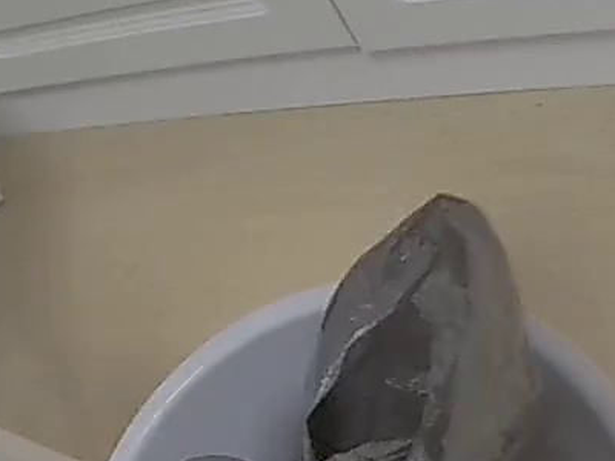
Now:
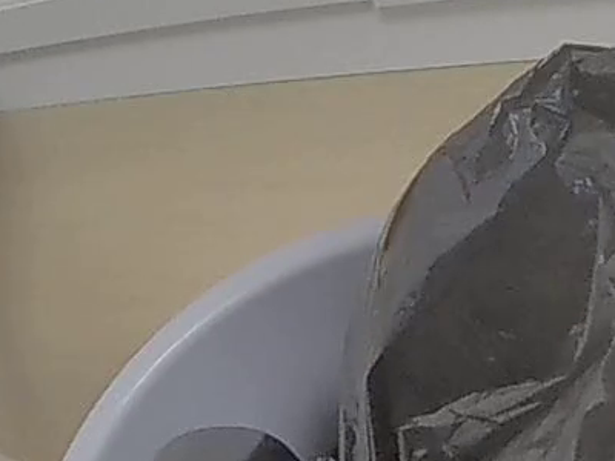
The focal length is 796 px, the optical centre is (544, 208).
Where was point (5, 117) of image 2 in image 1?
[39, 138]
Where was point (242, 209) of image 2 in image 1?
[251, 229]
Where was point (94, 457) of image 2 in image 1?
out of view
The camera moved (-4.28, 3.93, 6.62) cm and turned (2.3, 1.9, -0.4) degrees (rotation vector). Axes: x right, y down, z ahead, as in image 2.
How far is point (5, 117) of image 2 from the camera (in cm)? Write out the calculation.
Match in image 1: (39, 138)
Lens distortion: too large to triangulate
Depth ≈ 66.5 cm
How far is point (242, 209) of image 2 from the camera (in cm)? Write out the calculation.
Match in image 1: (251, 229)
Lens distortion: too large to triangulate
Depth ≈ 55.8 cm
